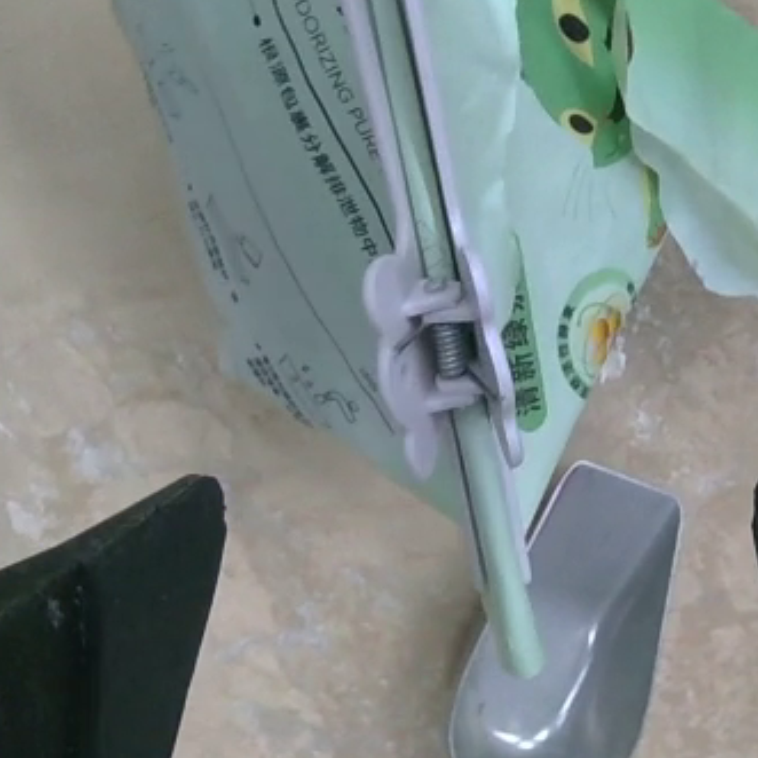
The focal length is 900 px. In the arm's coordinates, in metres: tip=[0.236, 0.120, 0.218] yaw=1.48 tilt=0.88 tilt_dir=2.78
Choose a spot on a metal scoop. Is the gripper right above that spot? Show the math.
Metal scoop: at (541, 747)
Spot straight below the gripper: (438, 463)
Offset right in the image ≈ 0.084 m
Offset up in the image ≈ -0.146 m
Image right, in the arm's axes = (cos(yaw), sin(yaw)) = (cos(1.48), sin(1.48)) = (0.091, 0.996)
Image up, in the arm's axes = (-sin(yaw), cos(yaw)) = (-0.996, 0.091)
Move = offset right × image right + offset up × image up = 0.084 × (0.091, 0.996) + (-0.146) × (-0.996, 0.091) = (0.153, 0.070) m
New position = tip + move = (0.236, 0.120) + (0.153, 0.070) = (0.389, 0.190) m
Length of the move = √(0.153² + 0.070²) = 0.168 m
Lined up (within 0.02 m)? 0.168 ≥ 0.02, so no
